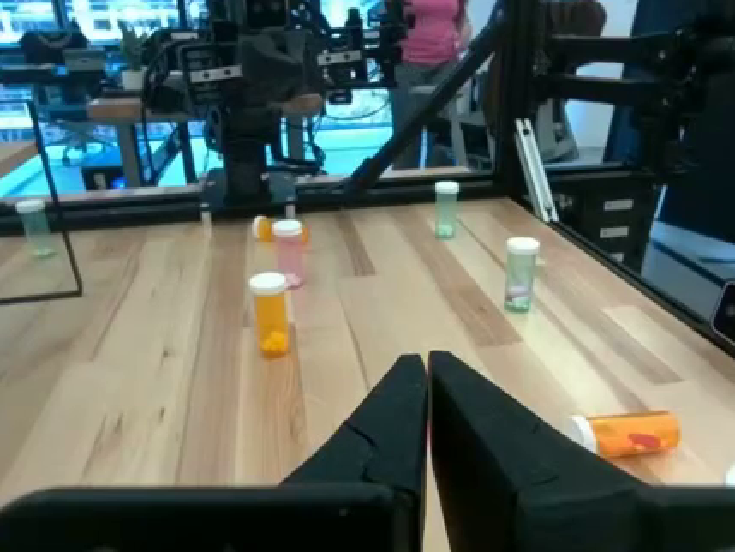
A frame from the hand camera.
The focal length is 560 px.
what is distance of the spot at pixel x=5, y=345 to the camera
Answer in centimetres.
45.1cm

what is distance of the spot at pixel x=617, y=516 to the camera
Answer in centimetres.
3.7cm

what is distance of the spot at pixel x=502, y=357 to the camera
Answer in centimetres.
42.0cm

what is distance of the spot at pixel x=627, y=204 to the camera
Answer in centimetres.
84.0cm

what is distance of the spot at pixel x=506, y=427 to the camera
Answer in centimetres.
7.2cm

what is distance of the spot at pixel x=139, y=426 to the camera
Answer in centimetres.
35.7cm

